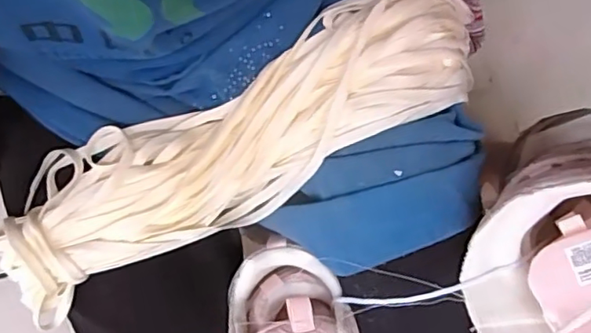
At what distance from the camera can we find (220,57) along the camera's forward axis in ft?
1.227

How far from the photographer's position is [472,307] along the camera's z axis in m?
0.389

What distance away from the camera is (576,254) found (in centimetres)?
39.0

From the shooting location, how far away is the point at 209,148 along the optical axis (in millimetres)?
395

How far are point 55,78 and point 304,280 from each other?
0.223m

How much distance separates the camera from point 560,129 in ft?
1.705

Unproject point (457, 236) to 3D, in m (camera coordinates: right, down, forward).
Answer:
(0.110, 0.047, 0.393)

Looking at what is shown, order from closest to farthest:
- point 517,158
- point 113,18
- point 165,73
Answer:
point 113,18
point 165,73
point 517,158

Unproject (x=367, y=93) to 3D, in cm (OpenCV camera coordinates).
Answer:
(4.8, -4.9, 38.6)

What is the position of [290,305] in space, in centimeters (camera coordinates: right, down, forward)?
(-0.3, 9.3, 38.7)

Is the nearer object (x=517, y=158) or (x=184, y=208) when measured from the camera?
(x=184, y=208)

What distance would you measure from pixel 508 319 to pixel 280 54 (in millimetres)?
237

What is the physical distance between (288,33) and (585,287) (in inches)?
10.11

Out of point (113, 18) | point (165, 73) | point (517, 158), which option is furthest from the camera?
point (517, 158)

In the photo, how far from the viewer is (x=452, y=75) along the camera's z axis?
15.86 inches

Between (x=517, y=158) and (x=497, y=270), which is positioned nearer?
(x=497, y=270)

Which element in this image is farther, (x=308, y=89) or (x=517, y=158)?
(x=517, y=158)

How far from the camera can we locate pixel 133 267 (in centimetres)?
41.6

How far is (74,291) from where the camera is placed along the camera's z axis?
0.409m

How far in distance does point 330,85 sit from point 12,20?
19.4 cm

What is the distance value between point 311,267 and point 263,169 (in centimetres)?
8.2

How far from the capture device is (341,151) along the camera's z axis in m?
0.392

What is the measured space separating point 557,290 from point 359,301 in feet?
0.431
